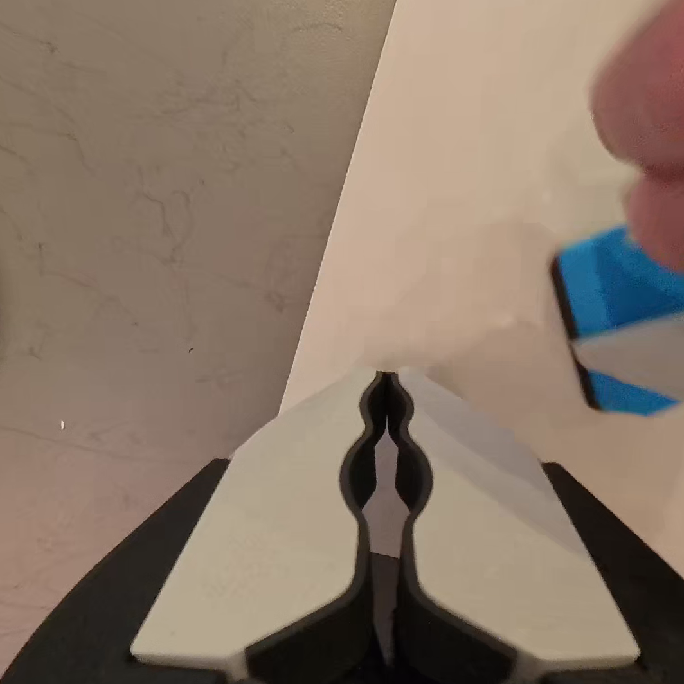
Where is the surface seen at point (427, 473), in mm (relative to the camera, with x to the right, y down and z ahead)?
(16, 24, 89)

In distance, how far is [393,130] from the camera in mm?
151

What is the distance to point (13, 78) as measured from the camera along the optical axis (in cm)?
14.2

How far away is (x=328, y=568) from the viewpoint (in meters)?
0.070

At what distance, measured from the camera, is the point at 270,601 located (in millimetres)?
66

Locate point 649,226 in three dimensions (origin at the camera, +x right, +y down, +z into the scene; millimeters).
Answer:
(54, -19, 89)

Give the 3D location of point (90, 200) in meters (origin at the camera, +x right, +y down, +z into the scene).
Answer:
(-0.061, -0.033, 0.142)

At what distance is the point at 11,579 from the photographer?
133 millimetres

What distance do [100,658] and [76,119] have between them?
0.128 m

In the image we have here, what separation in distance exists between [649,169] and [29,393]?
0.144m

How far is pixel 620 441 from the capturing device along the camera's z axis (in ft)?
0.502

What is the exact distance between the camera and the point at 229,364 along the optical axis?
0.143m

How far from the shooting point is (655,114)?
70mm

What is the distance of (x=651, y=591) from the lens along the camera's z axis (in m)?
0.063
